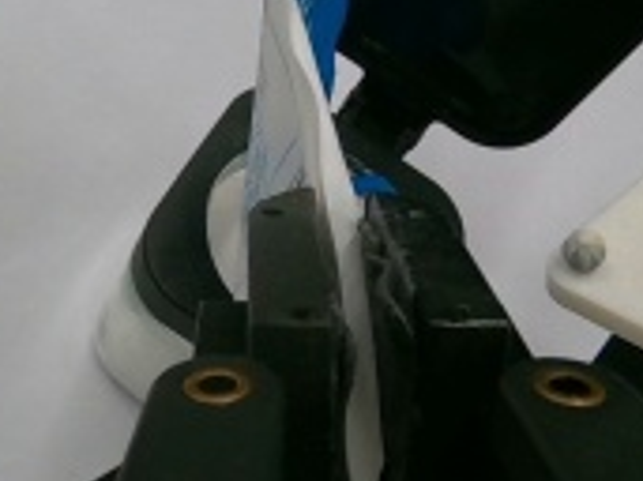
Prompt: How much farther from the viewer is the point at (174, 167) than the point at (186, 272)? Reply in plain English.
Response: How much farther the point at (174, 167) is than the point at (186, 272) from the camera: 10.5 cm.

Prompt: Can you estimate how far the point at (186, 272) is from the point at (122, 449)? Reply in plain English.
Response: The segment joining the point at (122, 449) and the point at (186, 272) has a length of 8.6 cm.

Prompt: how about the point at (595, 437), is it farther than 10 cm from the camera
Response: no

